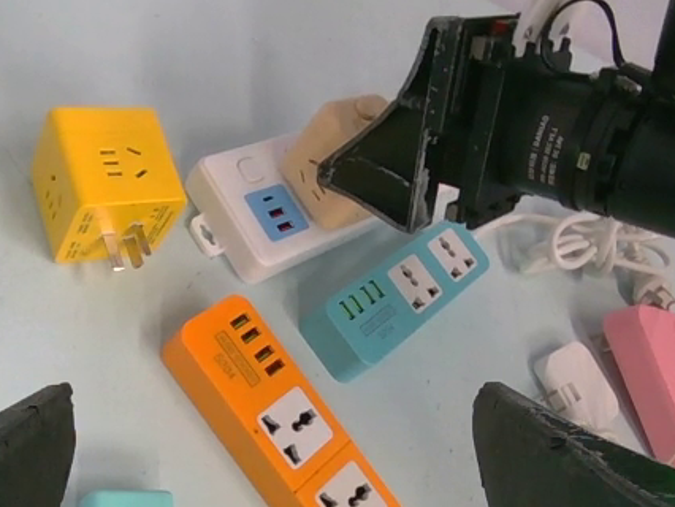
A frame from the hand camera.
Query: Trimming the picture strip by strip from its top, does the orange power strip survive longer than the beige plug?
[A] yes
[B] no
Result: A
Query: Looking from the bottom of the picture upward, is the beige plug seen later than the orange power strip?
[A] yes
[B] no
Result: A
